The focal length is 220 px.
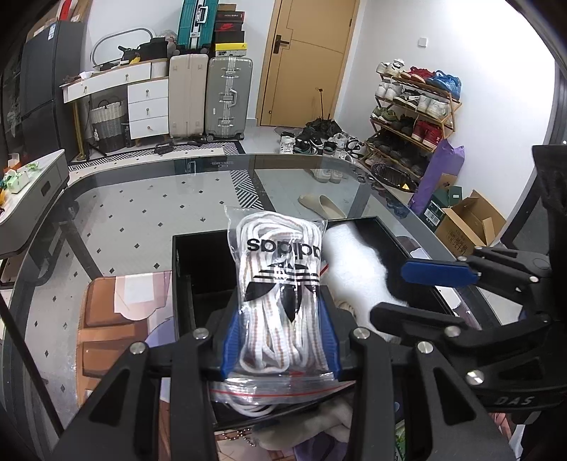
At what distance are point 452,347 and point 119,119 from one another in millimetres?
2076

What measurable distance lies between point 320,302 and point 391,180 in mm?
993

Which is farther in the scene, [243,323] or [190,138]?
[190,138]

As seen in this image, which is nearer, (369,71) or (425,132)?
(425,132)

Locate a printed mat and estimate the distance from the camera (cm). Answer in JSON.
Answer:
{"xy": [113, 319], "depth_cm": 14.1}

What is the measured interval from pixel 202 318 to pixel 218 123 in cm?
174.8

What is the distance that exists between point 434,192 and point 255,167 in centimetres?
122.5

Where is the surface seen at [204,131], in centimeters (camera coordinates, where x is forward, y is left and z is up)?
(157.9, 64.5, 86.6)

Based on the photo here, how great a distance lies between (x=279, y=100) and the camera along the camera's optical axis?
6.551 ft

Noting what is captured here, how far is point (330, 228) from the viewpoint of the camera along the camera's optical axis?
159 mm

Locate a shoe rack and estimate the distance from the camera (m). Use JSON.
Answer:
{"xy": [411, 117], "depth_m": 1.245}

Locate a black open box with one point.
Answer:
(184, 270)

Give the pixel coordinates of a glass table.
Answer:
[142,192]

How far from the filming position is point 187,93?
1.29 meters

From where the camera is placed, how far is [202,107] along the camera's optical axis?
4.667 ft

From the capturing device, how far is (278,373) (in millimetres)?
94

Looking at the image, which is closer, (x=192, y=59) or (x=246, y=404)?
(x=246, y=404)

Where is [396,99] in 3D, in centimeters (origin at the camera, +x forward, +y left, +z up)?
(116.9, -81.6, 96.7)

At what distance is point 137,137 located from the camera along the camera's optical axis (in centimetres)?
137.4

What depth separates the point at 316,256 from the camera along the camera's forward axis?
12.7cm

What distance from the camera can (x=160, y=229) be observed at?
256 millimetres
